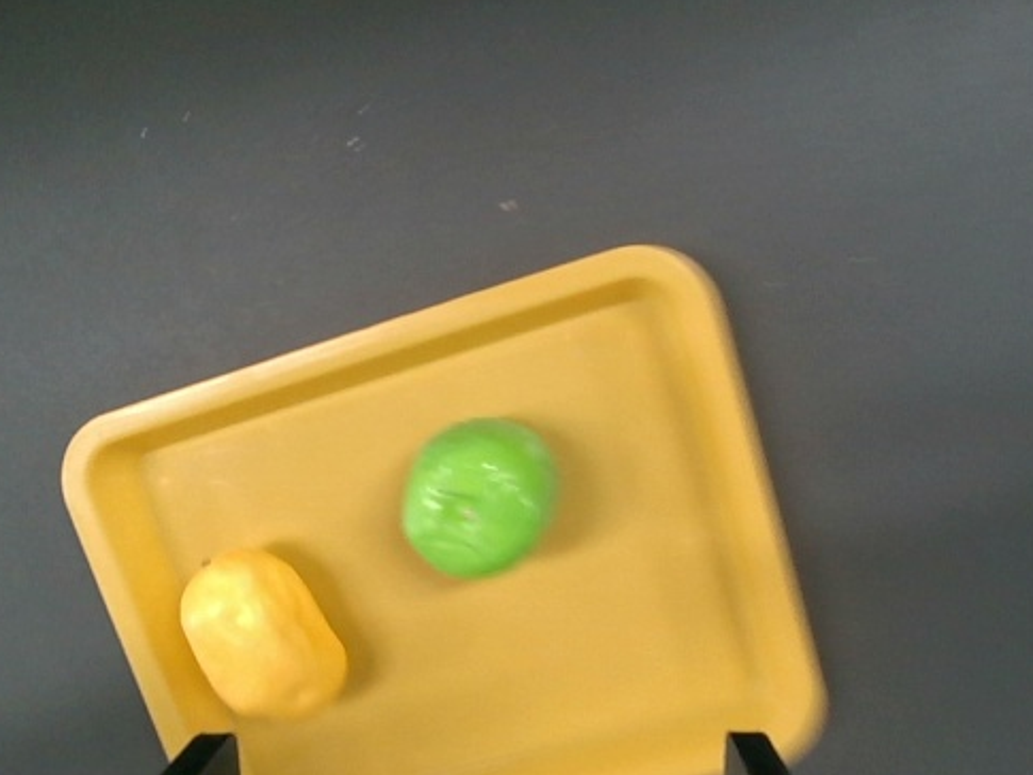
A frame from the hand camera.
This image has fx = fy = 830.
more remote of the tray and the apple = The tray.
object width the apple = 65 millimeters.
